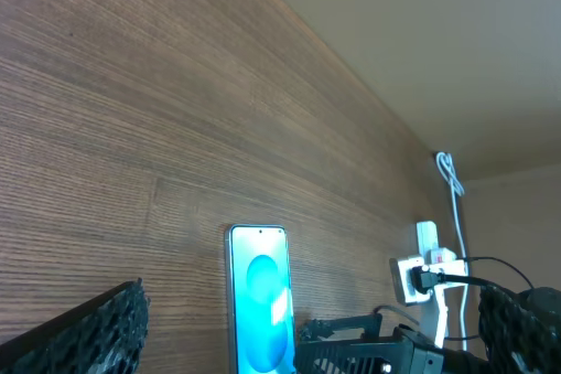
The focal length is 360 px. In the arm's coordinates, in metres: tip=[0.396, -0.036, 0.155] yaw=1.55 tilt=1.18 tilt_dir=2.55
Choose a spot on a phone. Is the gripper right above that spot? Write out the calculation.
Phone: at (259, 298)
Spot straight below the gripper: (58, 317)
Offset right in the picture ≈ 0.143 m
Offset up in the picture ≈ 0.023 m
Picture right, in the arm's axes = (cos(yaw), sin(yaw)) = (cos(1.55), sin(1.55)) = (0.021, 1.000)
Picture up, in the arm's axes = (-sin(yaw), cos(yaw)) = (-1.000, 0.021)
Move = offset right × picture right + offset up × picture up = 0.143 × (0.021, 1.000) + 0.023 × (-1.000, 0.021) = (-0.020, 0.143) m
Goal = tip + move = (0.396, -0.036) + (-0.020, 0.143) = (0.376, 0.107) m
Distance to move = √((-0.020)² + 0.143²) = 0.144 m
Lined up (within 0.02 m)? 0.144 ≥ 0.02, so no
